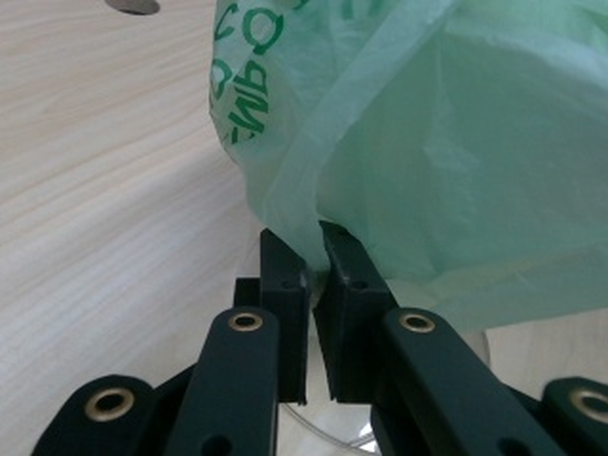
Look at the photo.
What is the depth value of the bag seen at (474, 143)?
0.095 m
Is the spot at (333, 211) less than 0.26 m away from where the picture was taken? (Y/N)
Y
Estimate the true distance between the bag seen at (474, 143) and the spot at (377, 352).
0.051 m
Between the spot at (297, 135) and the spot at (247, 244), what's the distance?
0.141 m
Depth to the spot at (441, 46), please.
0.088 m
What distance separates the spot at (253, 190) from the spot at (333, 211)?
0.022 m
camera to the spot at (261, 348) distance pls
0.065 m
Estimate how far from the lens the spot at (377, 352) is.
0.080 m
